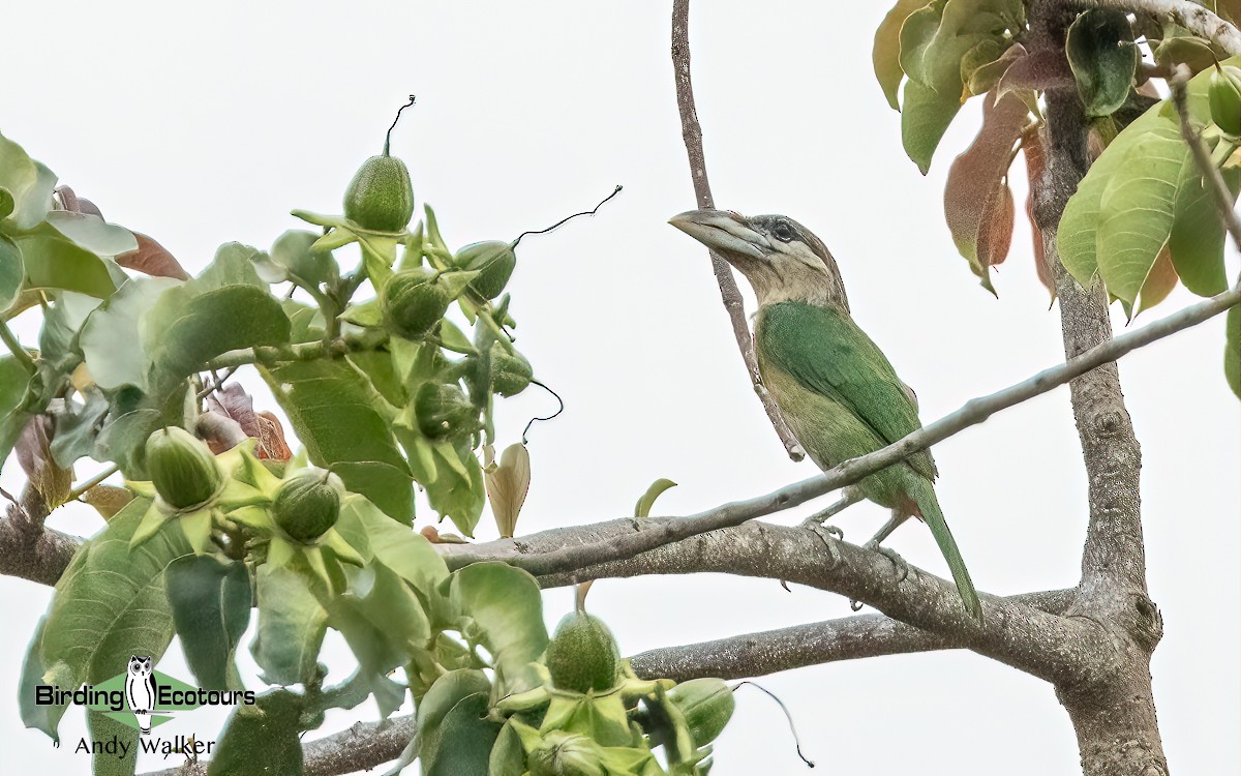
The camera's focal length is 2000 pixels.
The z-distance from the camera to the green barbet near (826, 366) is 1.043 metres.
